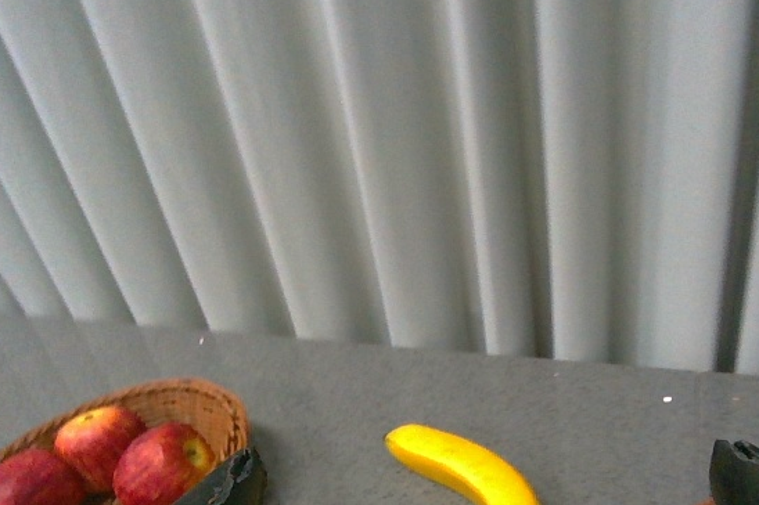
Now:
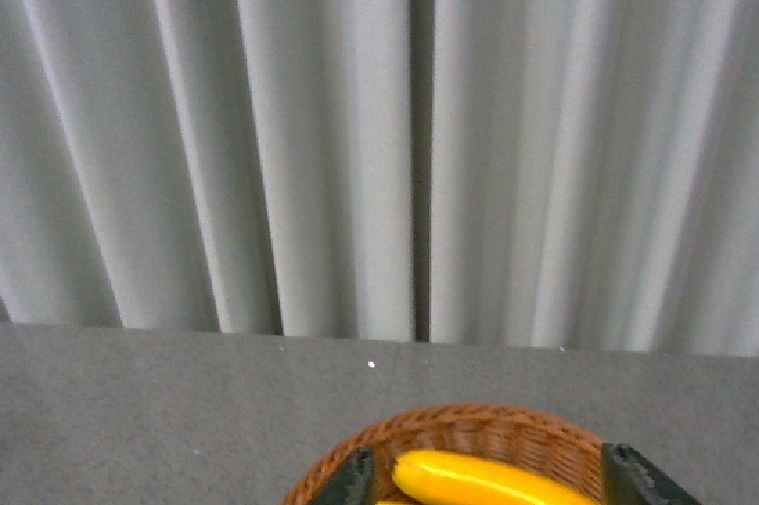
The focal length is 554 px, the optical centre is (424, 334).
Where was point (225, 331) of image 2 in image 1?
[491, 352]
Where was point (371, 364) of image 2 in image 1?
[668, 399]
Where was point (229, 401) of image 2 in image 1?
[509, 434]
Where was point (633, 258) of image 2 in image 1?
out of view
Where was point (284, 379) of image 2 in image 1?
[566, 411]
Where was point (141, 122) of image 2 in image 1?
[422, 139]
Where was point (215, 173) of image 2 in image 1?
[495, 186]
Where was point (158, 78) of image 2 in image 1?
[440, 91]
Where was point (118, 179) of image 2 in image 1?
[397, 198]
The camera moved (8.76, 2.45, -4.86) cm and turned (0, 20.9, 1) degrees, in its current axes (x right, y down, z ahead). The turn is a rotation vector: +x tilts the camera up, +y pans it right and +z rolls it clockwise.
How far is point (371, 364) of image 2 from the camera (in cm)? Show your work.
Match in image 1: (668, 399)
Lens distortion: small
Without the rotation = (668, 399) rotated by (0, -20.9, -1) degrees = (453, 391)
Parallax in x = 453 - 371 = 82 px
Pixels from centre = 453 - 424 = 29 px
Depth = (focal length · move right - pixels from centre · move ahead) / parallax = (554 · 8.76 - 29 · (-4.86)) / 82 = (4853.04 - (-140.94)) / 82 = 4993.98 / 82 = 60.9 cm
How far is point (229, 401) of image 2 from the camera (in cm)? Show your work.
Match in image 1: (509, 434)
Lens distortion: small
Without the rotation = (509, 434) rotated by (0, -20.9, -1) degrees = (306, 435)
Parallax in x = 306 - 229 = 77 px
Pixels from centre = 306 - 424 = -118 px
Depth = (focal length · move right - pixels from centre · move ahead) / parallax = (554 · 8.76 - (-118) · (-4.86)) / 77 = (4853.04 - 573.48) / 77 = 4279.56 / 77 = 55.6 cm
